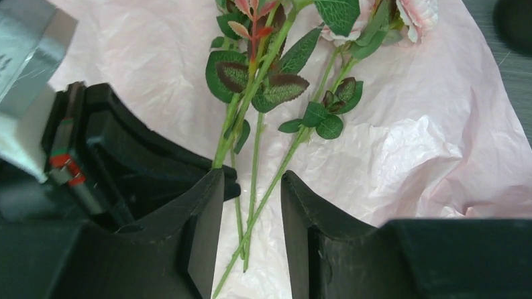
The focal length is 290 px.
Operator: When listing objects in order starting from the image's right edge, does the bloom at column 416, row 2 come after or before the gripper?
Robot: before
Operator: Pushed sideways the long way to the frame's border, which border does the bouquet at column 377, row 15 hit, left or right?
Robot: left
Operator: After mirroring the image top-to-bottom, is the bloom at column 416, row 2 on the right or left side?
Robot: right
